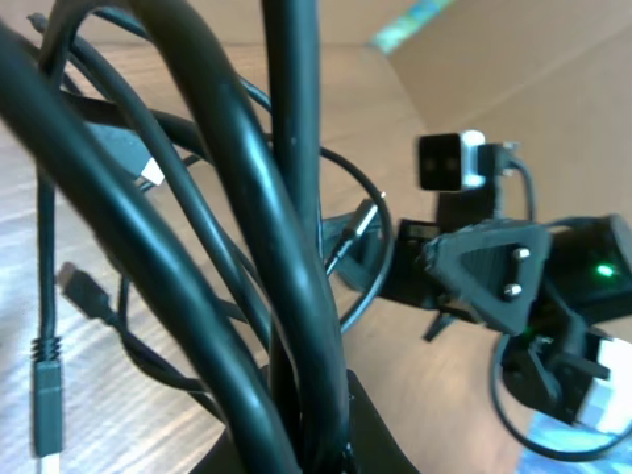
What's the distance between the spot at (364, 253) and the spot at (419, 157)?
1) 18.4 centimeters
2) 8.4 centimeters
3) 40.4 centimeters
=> 2
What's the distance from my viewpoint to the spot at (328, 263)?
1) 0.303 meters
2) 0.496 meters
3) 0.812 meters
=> 1
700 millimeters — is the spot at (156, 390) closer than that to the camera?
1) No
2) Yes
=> 2
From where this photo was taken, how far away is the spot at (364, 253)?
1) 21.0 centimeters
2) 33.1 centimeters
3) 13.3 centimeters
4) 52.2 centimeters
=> 2
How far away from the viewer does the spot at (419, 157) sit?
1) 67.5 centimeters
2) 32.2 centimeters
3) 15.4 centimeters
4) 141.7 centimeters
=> 2
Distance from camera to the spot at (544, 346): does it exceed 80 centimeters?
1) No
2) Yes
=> 1
